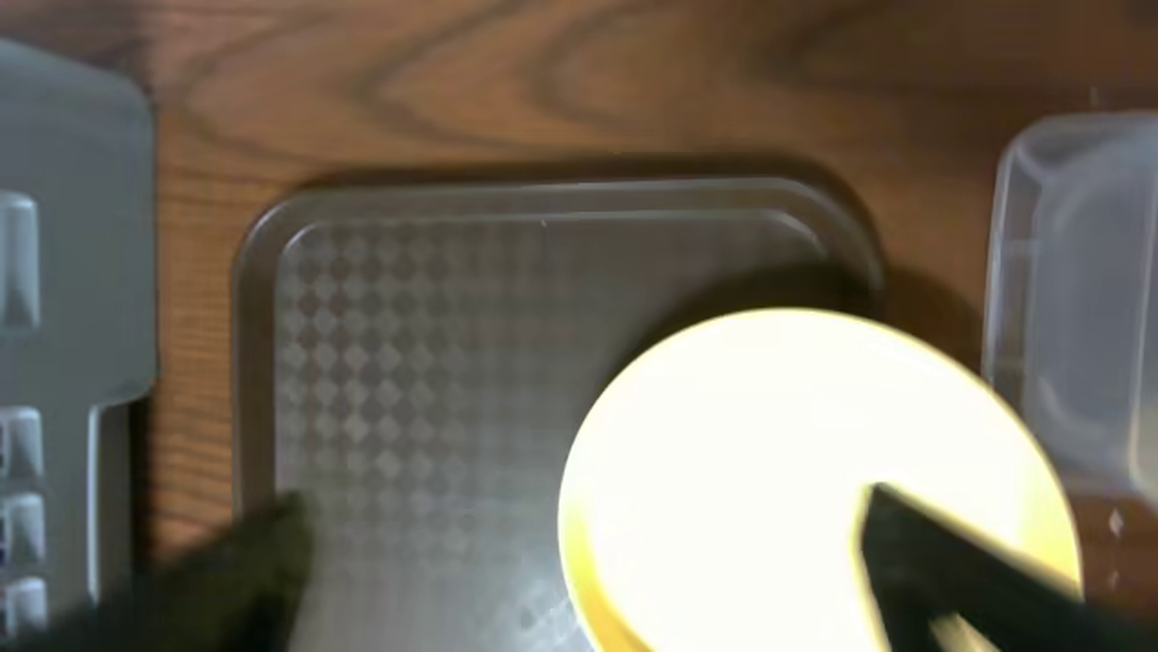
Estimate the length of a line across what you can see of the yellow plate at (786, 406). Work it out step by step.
Actual span ≈ 18.4 cm
Edge pixels: (563, 479), (1055, 479)
Apparent span = 1055 − 563 = 492 px
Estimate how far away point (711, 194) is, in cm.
25.8
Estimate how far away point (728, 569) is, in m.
0.264
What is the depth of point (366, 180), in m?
0.294
